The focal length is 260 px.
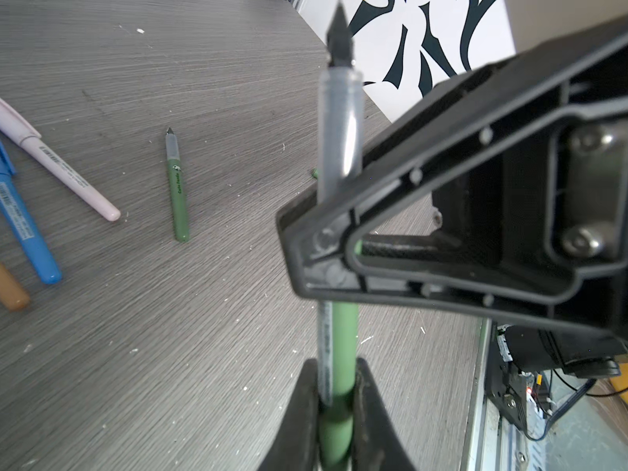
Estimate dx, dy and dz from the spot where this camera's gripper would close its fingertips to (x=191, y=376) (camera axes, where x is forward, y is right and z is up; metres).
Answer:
(0.108, -0.096, -0.050)

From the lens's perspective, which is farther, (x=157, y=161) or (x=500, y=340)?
(x=500, y=340)

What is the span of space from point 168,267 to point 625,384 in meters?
0.852

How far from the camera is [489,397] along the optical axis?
351mm

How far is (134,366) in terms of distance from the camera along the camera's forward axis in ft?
0.631

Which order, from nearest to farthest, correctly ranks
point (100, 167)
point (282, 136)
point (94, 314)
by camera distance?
point (94, 314), point (100, 167), point (282, 136)

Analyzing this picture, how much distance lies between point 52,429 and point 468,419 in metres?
0.392

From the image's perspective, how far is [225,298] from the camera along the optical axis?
0.791ft

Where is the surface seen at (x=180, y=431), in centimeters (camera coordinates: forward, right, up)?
(18.9, -8.9, -12.4)

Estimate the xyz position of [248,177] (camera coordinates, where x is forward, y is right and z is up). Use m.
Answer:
(0.317, -0.076, 0.066)

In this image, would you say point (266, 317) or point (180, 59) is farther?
point (180, 59)

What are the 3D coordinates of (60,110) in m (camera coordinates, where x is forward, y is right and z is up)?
(0.245, -0.224, 0.104)

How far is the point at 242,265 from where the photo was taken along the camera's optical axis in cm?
26.4

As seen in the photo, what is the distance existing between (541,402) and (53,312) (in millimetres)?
596

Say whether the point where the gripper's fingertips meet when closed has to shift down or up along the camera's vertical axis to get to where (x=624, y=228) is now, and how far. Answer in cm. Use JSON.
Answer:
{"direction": "up", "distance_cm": 4.9}

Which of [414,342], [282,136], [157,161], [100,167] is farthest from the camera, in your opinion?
[282,136]

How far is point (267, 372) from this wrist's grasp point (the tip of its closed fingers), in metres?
0.155

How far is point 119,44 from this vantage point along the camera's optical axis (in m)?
0.311

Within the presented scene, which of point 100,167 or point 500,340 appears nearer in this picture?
point 100,167

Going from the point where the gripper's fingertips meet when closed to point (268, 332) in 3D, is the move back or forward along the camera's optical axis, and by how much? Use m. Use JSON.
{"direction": "forward", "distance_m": 0.150}

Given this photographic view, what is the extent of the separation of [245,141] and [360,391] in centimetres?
32.4

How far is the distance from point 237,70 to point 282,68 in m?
0.103

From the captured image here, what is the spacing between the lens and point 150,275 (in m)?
0.222

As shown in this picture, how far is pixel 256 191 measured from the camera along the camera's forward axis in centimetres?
31.3

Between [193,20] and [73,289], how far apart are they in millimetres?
400

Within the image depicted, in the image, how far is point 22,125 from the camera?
0.217 metres

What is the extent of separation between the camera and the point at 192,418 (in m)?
0.195
